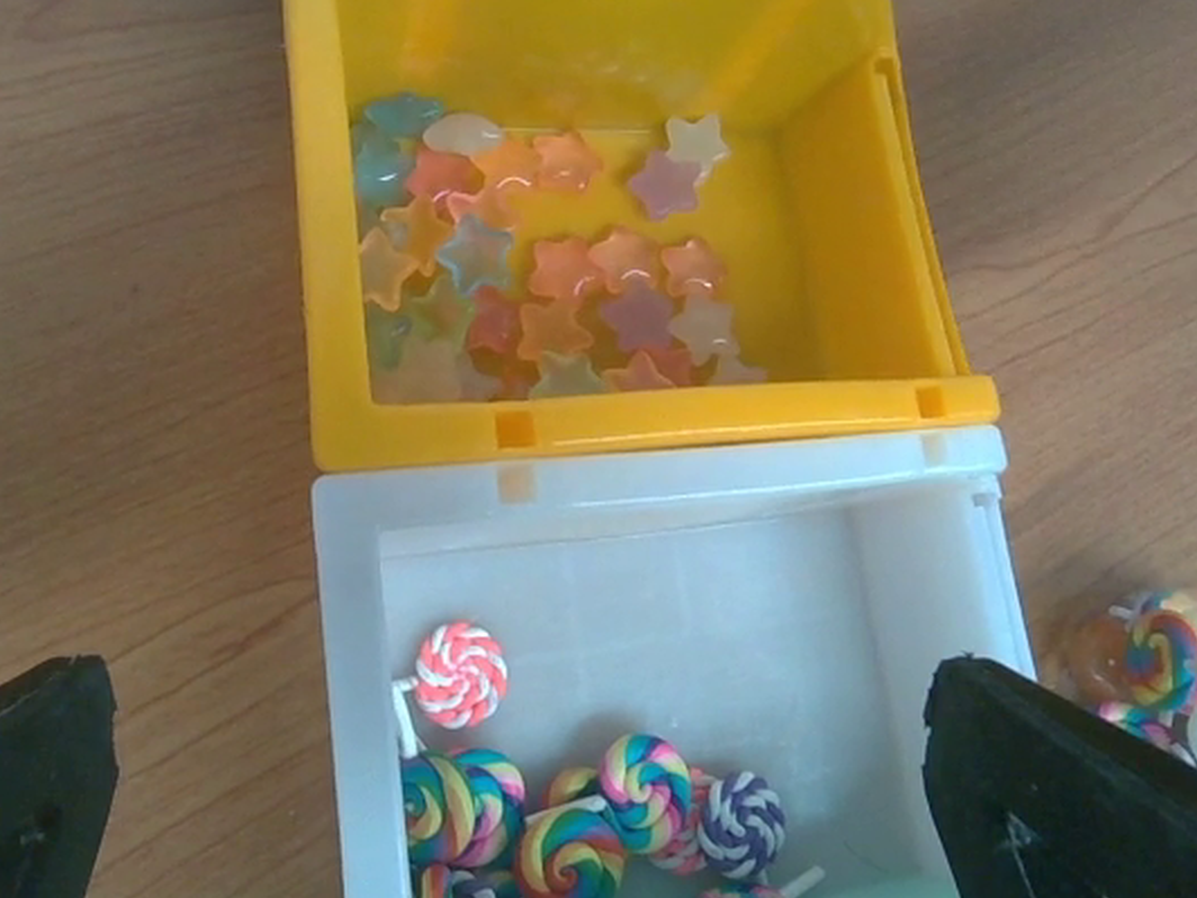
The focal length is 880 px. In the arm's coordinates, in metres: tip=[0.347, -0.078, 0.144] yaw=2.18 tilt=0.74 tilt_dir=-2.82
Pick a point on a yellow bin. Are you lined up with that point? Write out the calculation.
Yellow bin: pixel (536, 16)
Spot straight below the gripper: (391, 675)
Error right in the picture ≈ 0.026 m
Error up in the picture ≈ 0.158 m
Picture right, in the arm's axes = (cos(yaw), sin(yaw)) = (cos(2.18), sin(2.18)) = (-0.572, 0.820)
Picture up, in the arm's axes = (-sin(yaw), cos(yaw)) = (-0.820, -0.572)
Move = error right * picture right + error up * picture up = 0.026 * (-0.572, 0.820) + 0.158 * (-0.820, -0.572) = (-0.144, -0.069) m
Target = tip + move = (0.347, -0.078) + (-0.144, -0.069) = (0.203, -0.147) m
Distance to move = sqrt((-0.144)^2 + (-0.069)^2) = 0.160 m
Lined up (within 0.02 m)? 0.160 >= 0.02, so no
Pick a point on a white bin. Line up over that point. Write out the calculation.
White bin: pixel (757, 606)
Spot straight below the gripper: (391, 675)
Error right in the picture ≈ 0.100 m
Error up in the picture ≈ 0.016 m
Picture right, in the arm's axes = (cos(yaw), sin(yaw)) = (cos(2.18), sin(2.18)) = (-0.572, 0.820)
Picture up, in the arm's axes = (-sin(yaw), cos(yaw)) = (-0.820, -0.572)
Move = error right * picture right + error up * picture up = 0.100 * (-0.572, 0.820) + 0.016 * (-0.820, -0.572) = (-0.070, 0.073) m
Target = tip + move = (0.347, -0.078) + (-0.070, 0.073) = (0.277, -0.005) m
Distance to move = sqrt((-0.070)^2 + 0.073^2) = 0.101 m
Lined up to begin with (within 0.02 m)? 0.101 >= 0.02, so no
